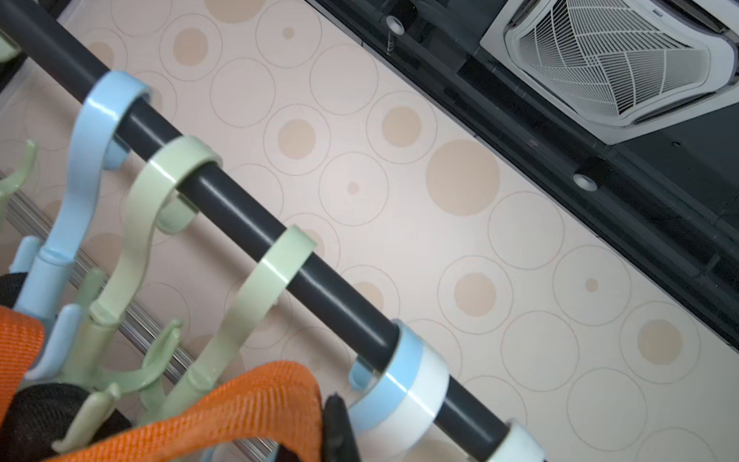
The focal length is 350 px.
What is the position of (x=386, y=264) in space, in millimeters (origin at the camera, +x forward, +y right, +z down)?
(529, 21, 45)

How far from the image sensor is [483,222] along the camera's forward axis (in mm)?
540

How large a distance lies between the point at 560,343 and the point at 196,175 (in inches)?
21.89

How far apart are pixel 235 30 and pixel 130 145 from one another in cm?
48.4

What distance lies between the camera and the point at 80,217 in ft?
0.451

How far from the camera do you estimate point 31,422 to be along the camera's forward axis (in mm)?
124

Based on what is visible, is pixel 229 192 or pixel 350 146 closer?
pixel 229 192

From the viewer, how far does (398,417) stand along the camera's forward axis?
0.130m

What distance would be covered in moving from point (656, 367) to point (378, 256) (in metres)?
0.400

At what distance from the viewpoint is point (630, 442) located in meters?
0.550

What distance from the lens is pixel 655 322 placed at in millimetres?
555

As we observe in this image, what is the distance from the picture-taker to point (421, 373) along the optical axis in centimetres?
13.4

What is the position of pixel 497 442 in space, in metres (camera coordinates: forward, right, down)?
(0.145, 0.047, 0.074)

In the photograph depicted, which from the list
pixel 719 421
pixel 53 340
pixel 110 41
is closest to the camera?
pixel 53 340

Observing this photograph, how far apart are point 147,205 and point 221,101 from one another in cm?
46.3

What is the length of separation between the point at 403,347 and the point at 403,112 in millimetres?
450

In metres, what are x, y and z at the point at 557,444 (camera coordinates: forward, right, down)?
(0.542, 0.252, 0.273)

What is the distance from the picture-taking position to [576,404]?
545 mm

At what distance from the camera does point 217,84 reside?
514 millimetres

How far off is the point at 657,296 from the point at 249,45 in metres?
0.679

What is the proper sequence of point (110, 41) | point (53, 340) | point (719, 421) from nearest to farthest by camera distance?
1. point (53, 340)
2. point (110, 41)
3. point (719, 421)

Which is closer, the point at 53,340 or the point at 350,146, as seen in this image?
the point at 53,340
